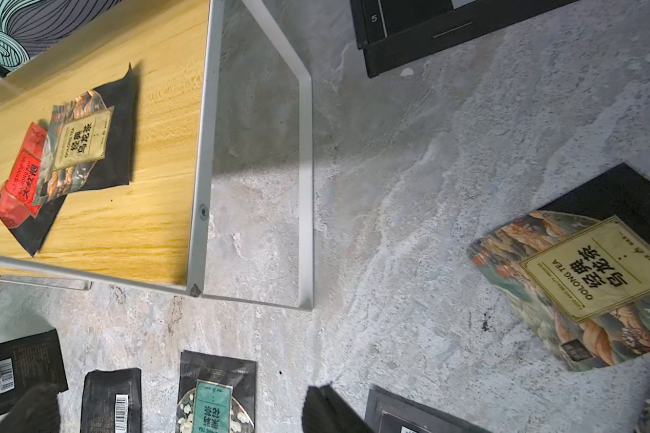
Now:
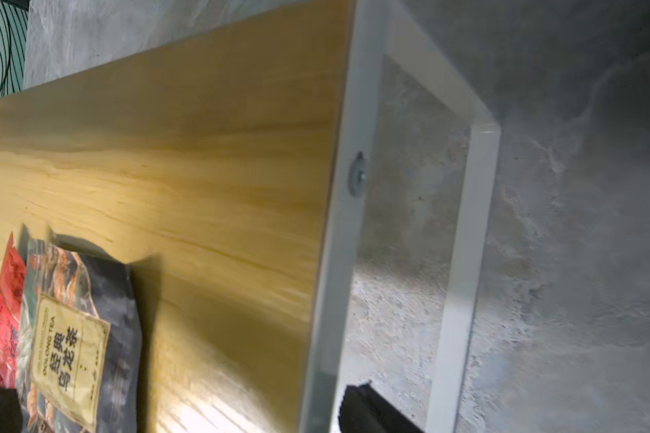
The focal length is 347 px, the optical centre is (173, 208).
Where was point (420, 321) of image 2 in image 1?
[289, 186]
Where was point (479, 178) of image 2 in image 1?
[305, 102]
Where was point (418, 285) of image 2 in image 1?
[285, 166]
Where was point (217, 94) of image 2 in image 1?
out of view
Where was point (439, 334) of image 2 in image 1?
[299, 189]
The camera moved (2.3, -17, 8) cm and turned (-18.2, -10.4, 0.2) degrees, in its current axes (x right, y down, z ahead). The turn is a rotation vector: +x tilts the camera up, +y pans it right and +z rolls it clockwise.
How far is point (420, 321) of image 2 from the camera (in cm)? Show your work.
In image 1: (289, 186)
Lens distortion: small, but non-square pixels can throw off triangulation
Estimated depth ≈ 18.9 cm
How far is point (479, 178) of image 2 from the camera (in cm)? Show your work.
In image 1: (305, 102)
Lens distortion: small, but non-square pixels can throw off triangulation
Estimated depth ≈ 17.1 cm
